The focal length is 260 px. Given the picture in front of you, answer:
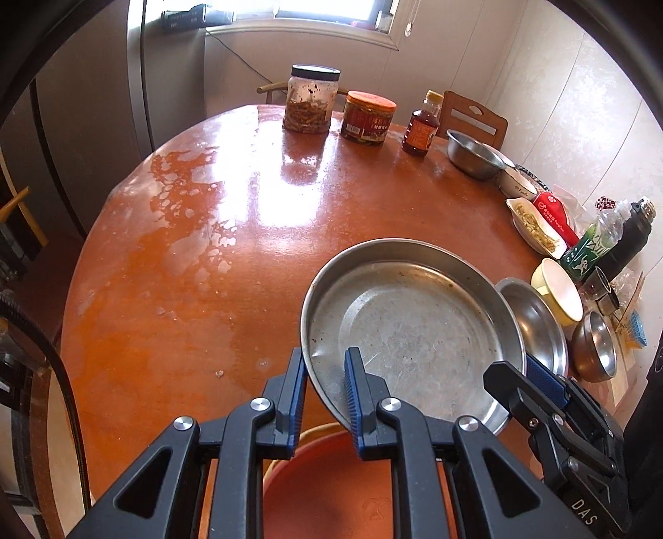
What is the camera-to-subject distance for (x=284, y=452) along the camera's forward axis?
65 mm

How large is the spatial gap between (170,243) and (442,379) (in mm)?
275

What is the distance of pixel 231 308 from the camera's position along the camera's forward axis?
207 millimetres

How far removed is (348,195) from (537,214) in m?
0.47

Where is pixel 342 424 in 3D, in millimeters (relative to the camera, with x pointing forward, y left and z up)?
(98, -6, -58)

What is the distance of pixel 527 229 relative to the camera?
35.4 centimetres

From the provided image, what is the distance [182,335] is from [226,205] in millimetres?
166

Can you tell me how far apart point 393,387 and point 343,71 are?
1353mm

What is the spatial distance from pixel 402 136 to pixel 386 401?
0.63 m

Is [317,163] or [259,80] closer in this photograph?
[317,163]

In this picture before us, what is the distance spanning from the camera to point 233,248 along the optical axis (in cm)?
24.1

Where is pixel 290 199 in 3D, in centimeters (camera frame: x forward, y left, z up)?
(30.1, 4.7, 11.3)

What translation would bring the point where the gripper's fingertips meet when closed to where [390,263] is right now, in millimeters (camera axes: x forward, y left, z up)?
(38, -42, 53)

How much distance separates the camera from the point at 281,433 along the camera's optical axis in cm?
7.0

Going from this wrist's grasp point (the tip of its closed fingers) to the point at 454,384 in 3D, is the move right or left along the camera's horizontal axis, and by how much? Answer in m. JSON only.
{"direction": "right", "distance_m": 0.073}

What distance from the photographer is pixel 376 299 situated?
15.5 centimetres

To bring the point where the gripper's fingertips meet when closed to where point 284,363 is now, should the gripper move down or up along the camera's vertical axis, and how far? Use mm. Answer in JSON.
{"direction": "down", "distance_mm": 22}

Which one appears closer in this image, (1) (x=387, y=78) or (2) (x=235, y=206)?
(2) (x=235, y=206)

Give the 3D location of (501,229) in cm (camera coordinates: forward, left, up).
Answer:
(38.0, -31.8, 11.1)

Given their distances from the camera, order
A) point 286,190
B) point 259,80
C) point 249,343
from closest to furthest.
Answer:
point 249,343 < point 286,190 < point 259,80

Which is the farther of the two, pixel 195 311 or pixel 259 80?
pixel 259 80

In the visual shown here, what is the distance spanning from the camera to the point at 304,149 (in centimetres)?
38.8

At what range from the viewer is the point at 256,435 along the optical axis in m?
0.07

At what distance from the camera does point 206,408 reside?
0.16m

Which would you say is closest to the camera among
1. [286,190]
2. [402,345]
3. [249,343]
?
[402,345]

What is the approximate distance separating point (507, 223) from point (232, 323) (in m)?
0.50

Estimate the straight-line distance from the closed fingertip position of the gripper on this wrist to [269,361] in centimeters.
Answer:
7.7
